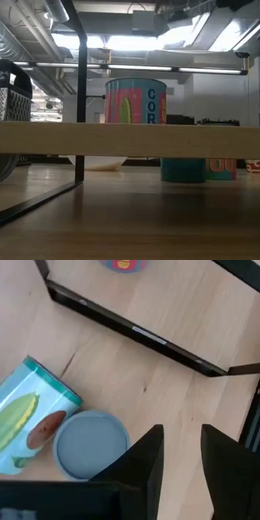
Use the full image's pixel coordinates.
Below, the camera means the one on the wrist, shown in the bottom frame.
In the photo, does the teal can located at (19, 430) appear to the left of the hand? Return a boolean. True
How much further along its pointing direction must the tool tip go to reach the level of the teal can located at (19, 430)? 0.063 m.
